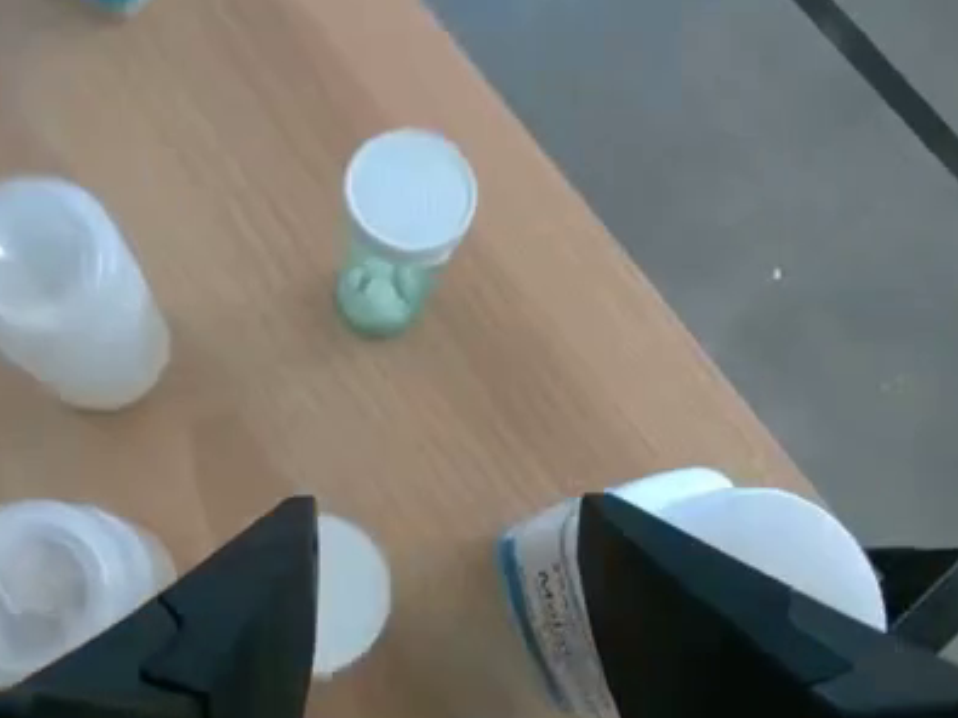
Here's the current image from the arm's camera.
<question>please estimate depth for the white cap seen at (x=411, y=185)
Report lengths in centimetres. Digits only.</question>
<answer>15.4</answer>
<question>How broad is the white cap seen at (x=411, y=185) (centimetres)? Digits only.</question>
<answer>2.6</answer>
